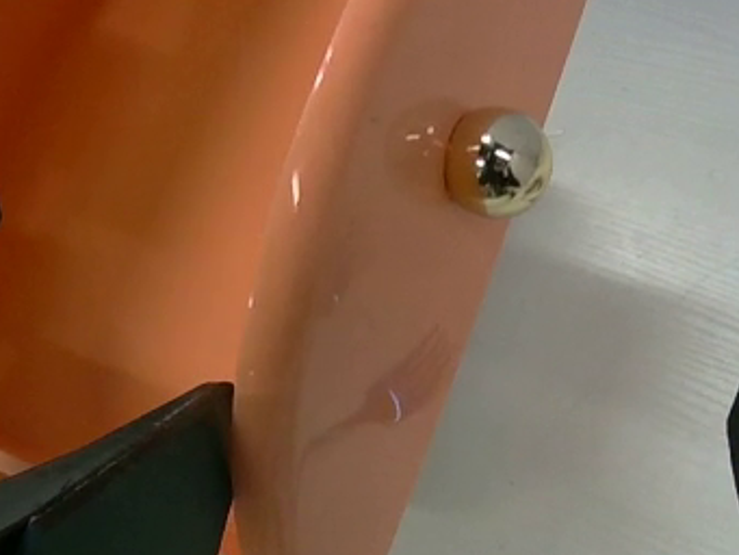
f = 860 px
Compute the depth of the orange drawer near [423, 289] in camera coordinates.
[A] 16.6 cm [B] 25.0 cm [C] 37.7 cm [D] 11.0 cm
[A] 16.6 cm
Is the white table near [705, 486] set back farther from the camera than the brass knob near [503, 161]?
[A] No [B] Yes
[B] Yes
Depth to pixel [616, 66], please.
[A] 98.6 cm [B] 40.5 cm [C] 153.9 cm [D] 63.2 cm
[B] 40.5 cm
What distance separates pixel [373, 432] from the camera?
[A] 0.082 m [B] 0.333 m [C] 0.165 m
[C] 0.165 m
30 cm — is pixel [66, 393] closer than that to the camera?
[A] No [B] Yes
[B] Yes
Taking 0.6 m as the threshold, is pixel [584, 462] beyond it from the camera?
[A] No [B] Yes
[A] No
